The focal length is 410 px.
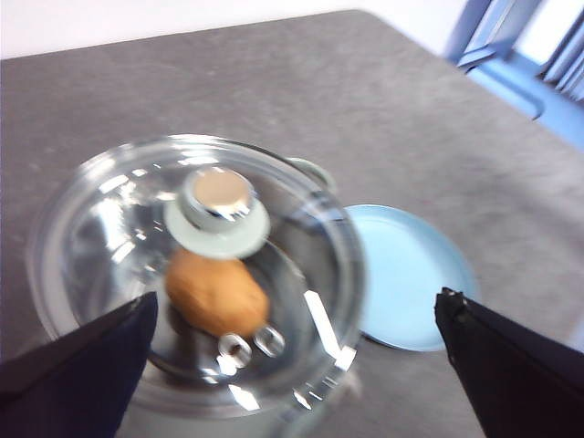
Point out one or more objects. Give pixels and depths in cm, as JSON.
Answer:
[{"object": "brown potato", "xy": [216, 293], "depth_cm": 33.5}]

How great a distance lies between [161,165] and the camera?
367mm

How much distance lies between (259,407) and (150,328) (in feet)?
0.492

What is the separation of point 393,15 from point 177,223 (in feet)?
3.683

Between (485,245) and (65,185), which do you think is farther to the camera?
(485,245)

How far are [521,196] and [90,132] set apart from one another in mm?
659

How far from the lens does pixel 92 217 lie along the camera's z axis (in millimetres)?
331

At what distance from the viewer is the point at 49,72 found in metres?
0.621

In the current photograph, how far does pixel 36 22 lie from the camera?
617 millimetres

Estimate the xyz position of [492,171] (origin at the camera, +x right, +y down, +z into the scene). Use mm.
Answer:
(332, -83, 713)

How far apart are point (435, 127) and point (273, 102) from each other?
30.4 centimetres

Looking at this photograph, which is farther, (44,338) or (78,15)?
(78,15)

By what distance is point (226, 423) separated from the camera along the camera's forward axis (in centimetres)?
26.6

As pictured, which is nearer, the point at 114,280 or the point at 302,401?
the point at 302,401

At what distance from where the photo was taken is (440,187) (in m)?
0.651

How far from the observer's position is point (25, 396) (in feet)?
0.250

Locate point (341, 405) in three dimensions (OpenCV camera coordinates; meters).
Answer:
(0.041, 0.177, 0.395)

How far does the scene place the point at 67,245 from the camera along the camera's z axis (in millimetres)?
309
